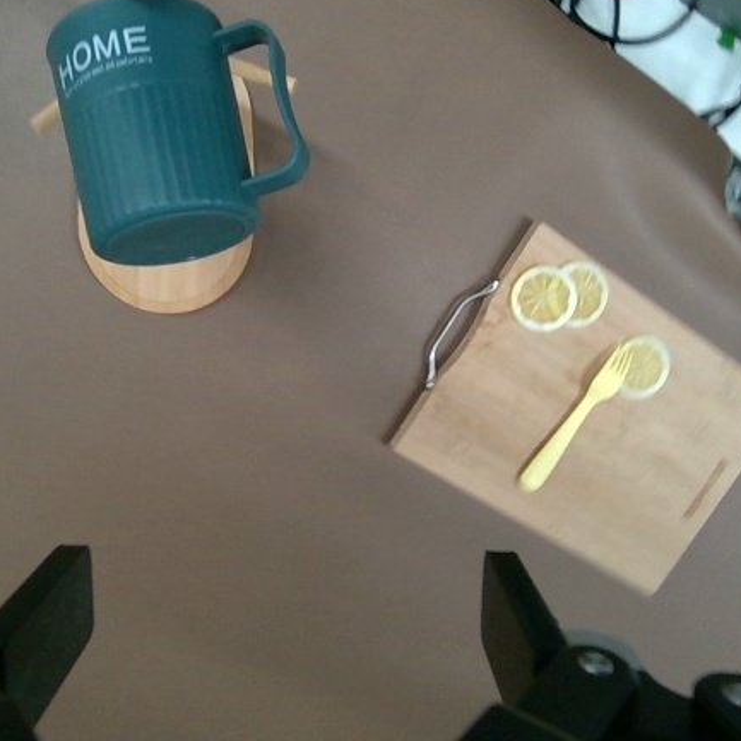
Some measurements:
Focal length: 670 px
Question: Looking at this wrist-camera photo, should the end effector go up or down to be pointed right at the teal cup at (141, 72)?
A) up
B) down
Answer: A)

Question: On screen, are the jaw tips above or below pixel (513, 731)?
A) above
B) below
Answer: A)

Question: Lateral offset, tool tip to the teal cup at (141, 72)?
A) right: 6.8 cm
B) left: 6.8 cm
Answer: B)

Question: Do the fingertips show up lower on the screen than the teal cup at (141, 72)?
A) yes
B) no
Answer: A)

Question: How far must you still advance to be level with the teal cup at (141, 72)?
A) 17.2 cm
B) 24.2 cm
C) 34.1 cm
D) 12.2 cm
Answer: D)

